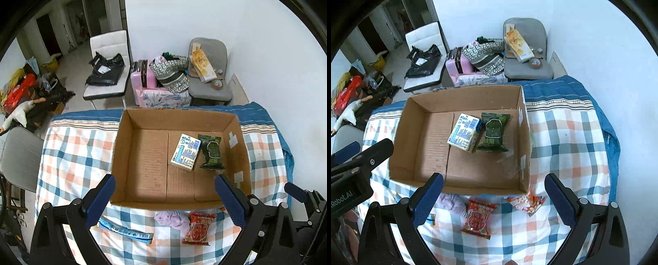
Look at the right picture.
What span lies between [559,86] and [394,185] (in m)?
0.698

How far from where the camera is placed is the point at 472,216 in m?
0.285

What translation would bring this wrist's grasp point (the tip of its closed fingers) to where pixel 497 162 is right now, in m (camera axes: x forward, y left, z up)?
(0.213, -0.008, -0.032)

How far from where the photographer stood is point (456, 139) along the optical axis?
32.8 cm

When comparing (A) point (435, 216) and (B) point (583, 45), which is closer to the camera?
(A) point (435, 216)

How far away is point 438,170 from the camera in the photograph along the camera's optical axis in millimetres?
342

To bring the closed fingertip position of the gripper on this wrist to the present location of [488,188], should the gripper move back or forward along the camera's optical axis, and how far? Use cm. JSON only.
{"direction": "forward", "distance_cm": 18.1}

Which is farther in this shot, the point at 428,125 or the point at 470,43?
the point at 470,43

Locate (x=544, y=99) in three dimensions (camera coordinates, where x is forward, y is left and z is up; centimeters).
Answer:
(38.3, -16.3, 12.4)

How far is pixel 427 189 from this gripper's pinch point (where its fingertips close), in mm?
72

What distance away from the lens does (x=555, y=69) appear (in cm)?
81.0

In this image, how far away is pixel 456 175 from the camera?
33.6cm

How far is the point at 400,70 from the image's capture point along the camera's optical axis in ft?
5.339

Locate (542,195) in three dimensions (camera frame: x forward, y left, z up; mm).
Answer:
(306, -133, -161)

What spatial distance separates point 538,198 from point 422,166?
14.00 inches

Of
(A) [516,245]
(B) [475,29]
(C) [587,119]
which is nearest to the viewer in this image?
(A) [516,245]

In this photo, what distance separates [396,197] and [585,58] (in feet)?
3.343

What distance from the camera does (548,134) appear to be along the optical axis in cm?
34.1

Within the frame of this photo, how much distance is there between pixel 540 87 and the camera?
406mm

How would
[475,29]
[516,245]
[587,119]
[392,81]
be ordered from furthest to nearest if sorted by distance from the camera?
[392,81], [475,29], [587,119], [516,245]

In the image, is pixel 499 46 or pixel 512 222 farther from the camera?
pixel 499 46

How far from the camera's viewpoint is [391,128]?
40.5cm

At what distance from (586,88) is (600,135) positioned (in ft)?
1.060

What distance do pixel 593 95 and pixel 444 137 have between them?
65.7 centimetres

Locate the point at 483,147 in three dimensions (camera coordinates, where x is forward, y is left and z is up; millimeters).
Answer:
(336, 30, -27)

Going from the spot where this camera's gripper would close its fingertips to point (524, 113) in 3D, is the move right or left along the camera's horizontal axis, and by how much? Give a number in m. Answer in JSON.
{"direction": "right", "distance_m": 0.067}

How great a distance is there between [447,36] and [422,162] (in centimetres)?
114.2
